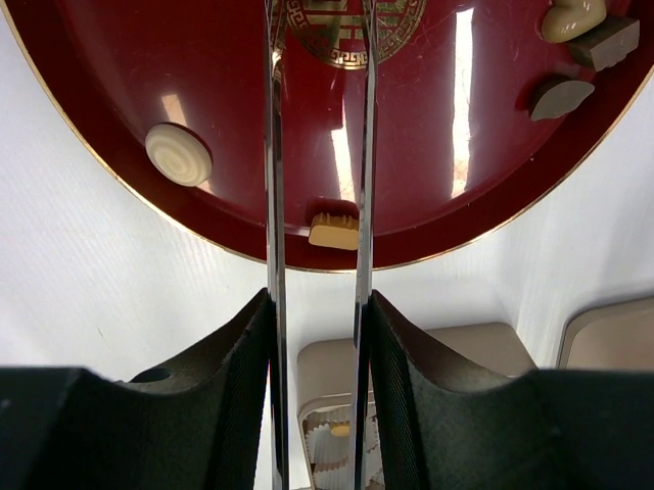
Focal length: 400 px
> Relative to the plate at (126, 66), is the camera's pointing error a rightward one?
yes
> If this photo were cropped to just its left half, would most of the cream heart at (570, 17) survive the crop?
no
